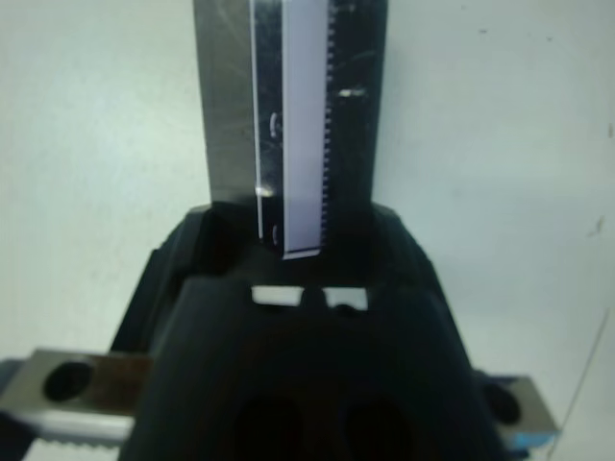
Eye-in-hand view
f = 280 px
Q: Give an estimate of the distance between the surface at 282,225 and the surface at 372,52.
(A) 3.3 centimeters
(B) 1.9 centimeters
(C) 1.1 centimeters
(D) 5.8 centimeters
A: (D) 5.8 centimeters
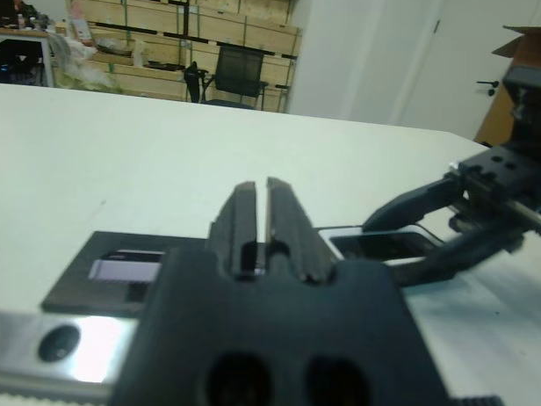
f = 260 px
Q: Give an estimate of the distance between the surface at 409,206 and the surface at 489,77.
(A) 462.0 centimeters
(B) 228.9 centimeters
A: (B) 228.9 centimeters
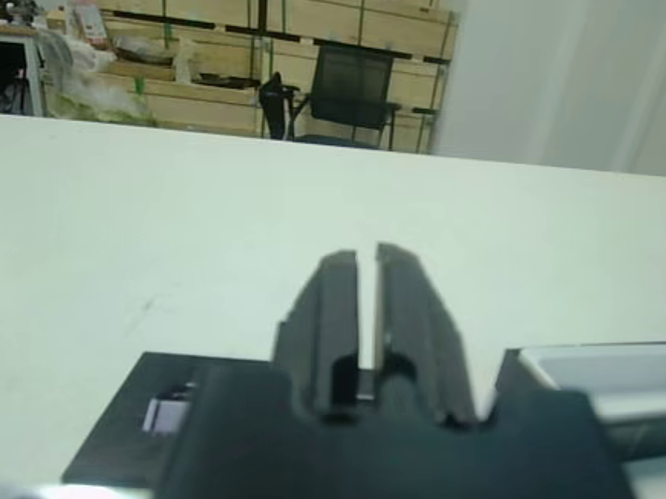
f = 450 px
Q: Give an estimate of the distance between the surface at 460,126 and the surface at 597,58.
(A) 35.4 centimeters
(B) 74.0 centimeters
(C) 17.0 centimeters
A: (B) 74.0 centimeters
